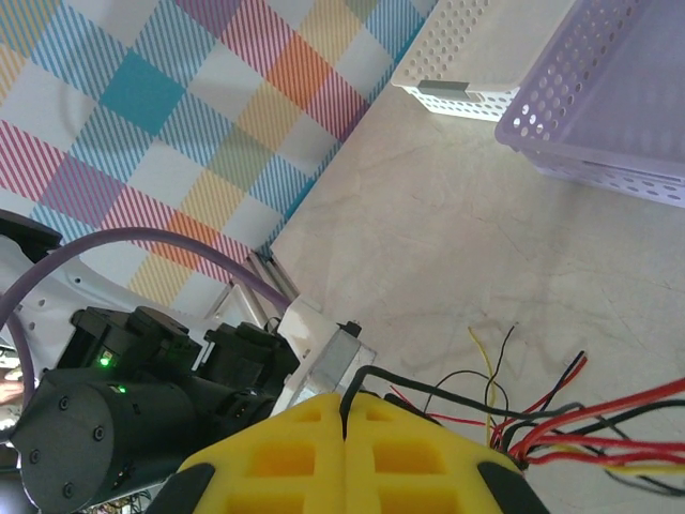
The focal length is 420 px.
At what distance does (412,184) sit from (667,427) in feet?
1.233

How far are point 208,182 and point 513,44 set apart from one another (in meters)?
0.500

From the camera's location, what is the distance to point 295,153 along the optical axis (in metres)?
0.757

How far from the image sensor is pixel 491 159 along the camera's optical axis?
489 millimetres

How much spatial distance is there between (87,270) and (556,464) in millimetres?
473

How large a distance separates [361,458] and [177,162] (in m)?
0.688

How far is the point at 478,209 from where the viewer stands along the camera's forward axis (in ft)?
1.550

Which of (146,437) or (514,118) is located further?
(514,118)

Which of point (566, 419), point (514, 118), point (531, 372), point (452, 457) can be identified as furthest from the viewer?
point (514, 118)

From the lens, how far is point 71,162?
0.608 metres

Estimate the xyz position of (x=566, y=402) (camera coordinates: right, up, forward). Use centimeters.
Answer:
(18.4, -11.5, 33.4)

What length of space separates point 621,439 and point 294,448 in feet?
1.041

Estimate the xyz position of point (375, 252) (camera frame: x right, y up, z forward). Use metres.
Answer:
(0.051, 0.009, 0.566)

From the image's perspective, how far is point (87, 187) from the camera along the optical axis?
63.3cm

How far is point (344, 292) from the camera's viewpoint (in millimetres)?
574

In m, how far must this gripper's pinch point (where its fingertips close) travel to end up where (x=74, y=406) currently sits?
0.168

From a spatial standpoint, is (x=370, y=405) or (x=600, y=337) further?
(x=600, y=337)

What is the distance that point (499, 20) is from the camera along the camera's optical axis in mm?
573

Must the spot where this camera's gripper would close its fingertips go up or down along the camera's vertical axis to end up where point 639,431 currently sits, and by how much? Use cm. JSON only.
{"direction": "down", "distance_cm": 8.7}

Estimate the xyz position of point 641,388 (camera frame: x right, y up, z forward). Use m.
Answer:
(0.222, -0.095, 0.304)

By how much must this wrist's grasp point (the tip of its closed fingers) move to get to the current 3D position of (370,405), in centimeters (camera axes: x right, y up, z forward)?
(0.5, 0.6, -0.9)

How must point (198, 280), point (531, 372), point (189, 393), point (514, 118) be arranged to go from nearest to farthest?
point (189, 393)
point (531, 372)
point (514, 118)
point (198, 280)

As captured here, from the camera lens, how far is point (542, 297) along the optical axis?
382 millimetres

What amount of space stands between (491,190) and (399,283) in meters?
0.150

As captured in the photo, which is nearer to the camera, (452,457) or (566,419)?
(452,457)

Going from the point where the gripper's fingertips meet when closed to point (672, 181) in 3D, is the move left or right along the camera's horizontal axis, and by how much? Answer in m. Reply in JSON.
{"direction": "right", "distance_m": 0.226}

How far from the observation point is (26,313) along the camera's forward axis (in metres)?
0.310
